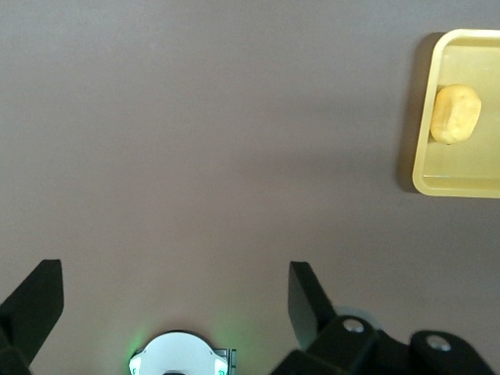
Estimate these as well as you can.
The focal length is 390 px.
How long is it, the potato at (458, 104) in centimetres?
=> 8.9
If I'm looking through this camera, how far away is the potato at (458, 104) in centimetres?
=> 56.9
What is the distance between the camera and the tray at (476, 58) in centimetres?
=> 58.9
